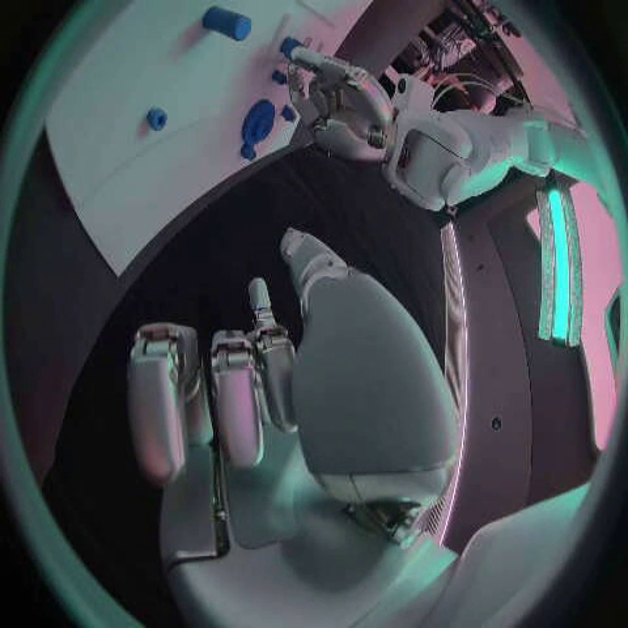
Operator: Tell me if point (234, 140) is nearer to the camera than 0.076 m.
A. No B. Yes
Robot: A.
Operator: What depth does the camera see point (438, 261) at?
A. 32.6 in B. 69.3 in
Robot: B.
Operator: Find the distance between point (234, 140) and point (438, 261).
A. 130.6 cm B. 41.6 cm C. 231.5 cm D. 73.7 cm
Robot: C.
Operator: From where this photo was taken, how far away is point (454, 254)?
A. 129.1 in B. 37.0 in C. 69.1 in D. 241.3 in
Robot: C.
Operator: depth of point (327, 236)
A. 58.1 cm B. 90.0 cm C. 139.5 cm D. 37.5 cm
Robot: B.
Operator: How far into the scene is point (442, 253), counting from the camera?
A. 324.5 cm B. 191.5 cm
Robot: B.
